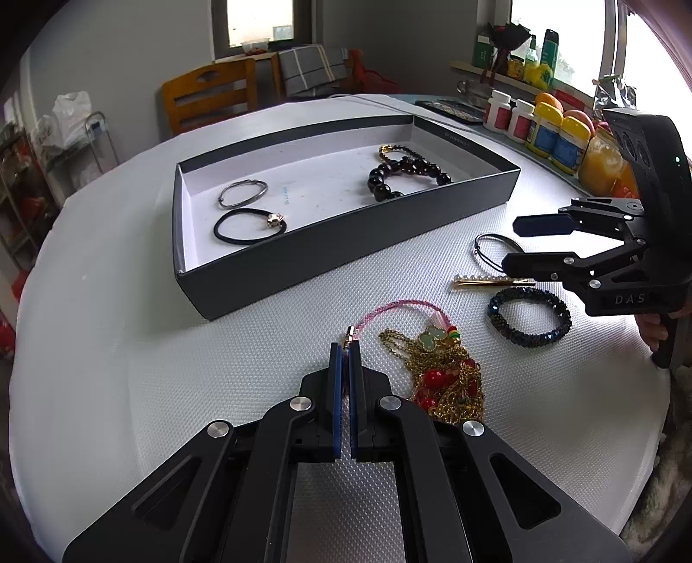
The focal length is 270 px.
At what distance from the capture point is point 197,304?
12.6cm

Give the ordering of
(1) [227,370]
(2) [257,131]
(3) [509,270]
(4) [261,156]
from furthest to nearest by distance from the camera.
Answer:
(2) [257,131]
(4) [261,156]
(3) [509,270]
(1) [227,370]

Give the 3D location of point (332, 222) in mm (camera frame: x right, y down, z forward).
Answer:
(-7, -33, 136)

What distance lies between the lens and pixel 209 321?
5.55 inches

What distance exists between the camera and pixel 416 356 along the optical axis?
0.130 meters

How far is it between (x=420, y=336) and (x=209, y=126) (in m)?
0.547

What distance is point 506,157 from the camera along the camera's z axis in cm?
32.9

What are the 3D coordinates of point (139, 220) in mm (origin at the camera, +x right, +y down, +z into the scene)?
(-219, -69, 212)

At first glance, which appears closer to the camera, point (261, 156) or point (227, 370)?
point (227, 370)

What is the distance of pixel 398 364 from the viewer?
0.418 feet

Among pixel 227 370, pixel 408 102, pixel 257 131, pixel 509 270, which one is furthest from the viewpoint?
pixel 408 102

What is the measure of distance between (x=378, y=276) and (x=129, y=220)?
27.2 cm

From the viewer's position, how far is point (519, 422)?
0.103 m

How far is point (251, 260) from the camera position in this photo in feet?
0.412

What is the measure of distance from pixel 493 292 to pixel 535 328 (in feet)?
0.125

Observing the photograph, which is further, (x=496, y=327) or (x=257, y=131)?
(x=257, y=131)

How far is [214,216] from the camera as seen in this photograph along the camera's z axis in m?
0.203

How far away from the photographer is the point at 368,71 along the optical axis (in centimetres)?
94.4

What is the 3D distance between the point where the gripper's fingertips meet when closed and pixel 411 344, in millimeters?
35

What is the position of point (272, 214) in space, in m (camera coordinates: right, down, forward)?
(-0.056, -0.054, 0.192)

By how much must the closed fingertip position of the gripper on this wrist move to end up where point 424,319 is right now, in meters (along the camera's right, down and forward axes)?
(0.045, -0.016, 0.014)

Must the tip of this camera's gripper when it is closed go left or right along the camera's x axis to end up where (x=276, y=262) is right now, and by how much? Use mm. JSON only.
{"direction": "left", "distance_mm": 36}

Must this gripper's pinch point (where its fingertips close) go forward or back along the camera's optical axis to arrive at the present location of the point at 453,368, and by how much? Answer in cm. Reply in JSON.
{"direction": "back", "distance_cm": 2.2}

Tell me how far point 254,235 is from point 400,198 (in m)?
0.107

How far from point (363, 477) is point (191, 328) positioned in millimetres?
122

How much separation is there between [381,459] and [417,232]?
0.507 feet
